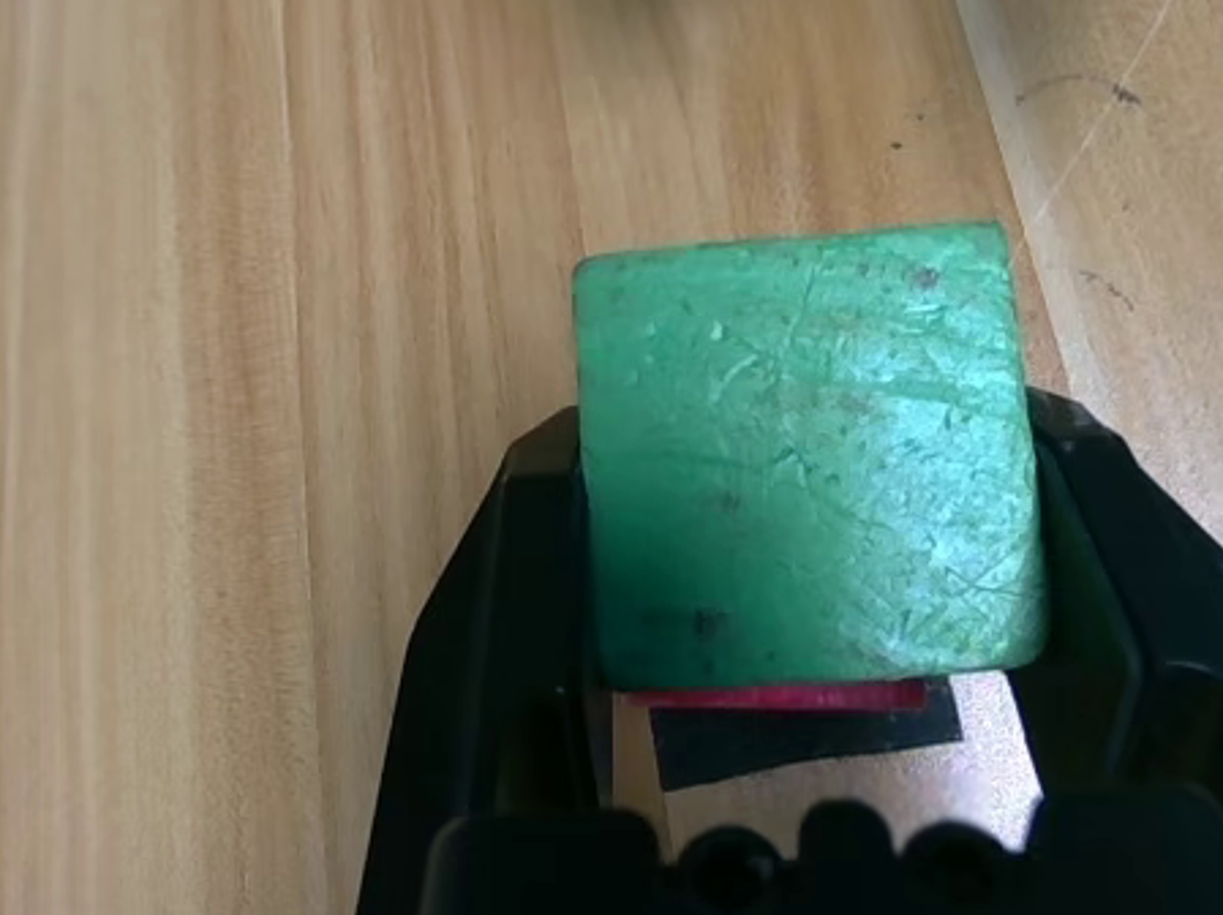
Question: Give me the depth of the green block. [centimetres] A rough figure will do. Leave out the unit.
Answer: 10

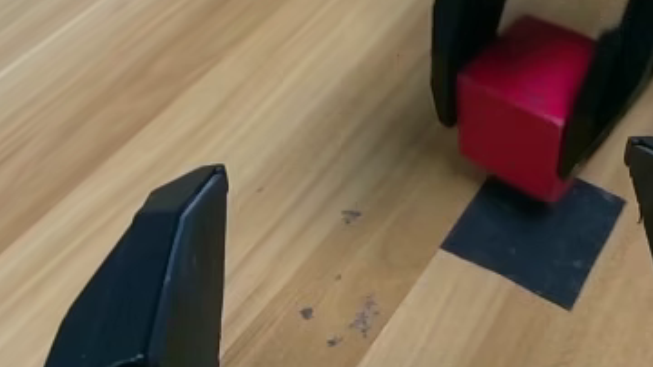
Question: Give me the depth of the red block. [centimetres] A rough figure will do. Leave out the unit.
Answer: 23

